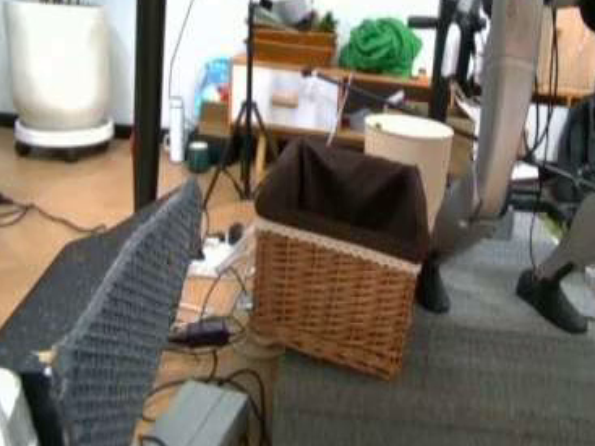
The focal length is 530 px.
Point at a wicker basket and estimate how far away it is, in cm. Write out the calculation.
Pixel: (331, 299)
Endpoints: (255, 279), (409, 322)
Apparent span = sqrt((409 - 255)^2 + (322 - 279)^2) = 160 px
Physical span: about 29.1 cm
Distance = focal length * physical span / apparent span = 530 * 29.1 / 160 = 96.4 cm
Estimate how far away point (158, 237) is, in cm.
9.8
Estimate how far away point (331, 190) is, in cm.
130.8
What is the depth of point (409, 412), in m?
0.94
